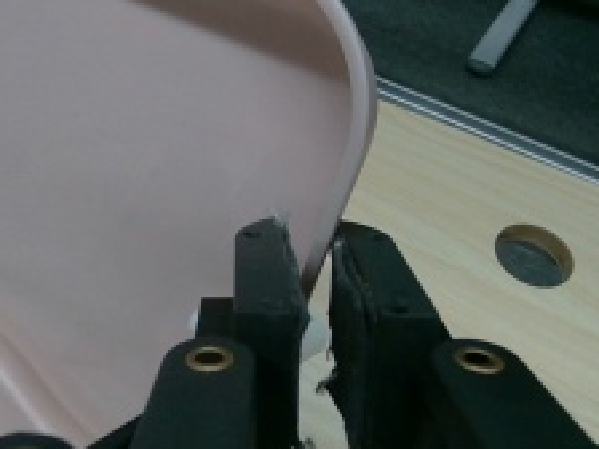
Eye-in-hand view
Query: Next: depth of the spot at (463, 330) minus depth of the lid located at (92, 151).
Result: 6.2 in.
Query: Farther one, the spot at (514, 367) or the spot at (60, 118)?
Result: The spot at (60, 118).
Query: Give me the range from the camera to the spot at (522, 73).
Result: 57.9 in.
Query: Depth reading at the spot at (402, 62)?
Result: 57.8 in.
Query: How far does the spot at (92, 41) lie from the point of view of this shot?
Result: 7.1 in.
Query: If I'm looking through this camera, how far away is the spot at (201, 132)?
Result: 6.9 in.
